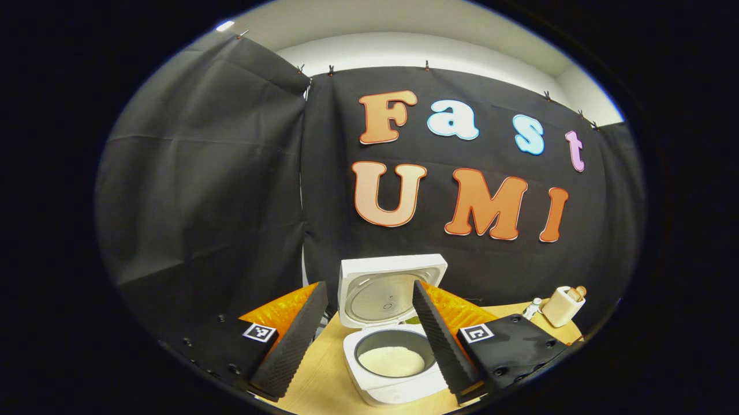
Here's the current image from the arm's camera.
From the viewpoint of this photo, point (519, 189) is 0.613m away.
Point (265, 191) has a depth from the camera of 0.660m.
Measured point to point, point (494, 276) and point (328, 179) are 0.944m apart.
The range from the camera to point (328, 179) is 0.845m.
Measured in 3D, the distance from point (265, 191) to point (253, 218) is 0.140m.
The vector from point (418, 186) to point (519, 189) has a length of 0.475m.
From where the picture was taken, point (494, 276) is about 0.660m away.
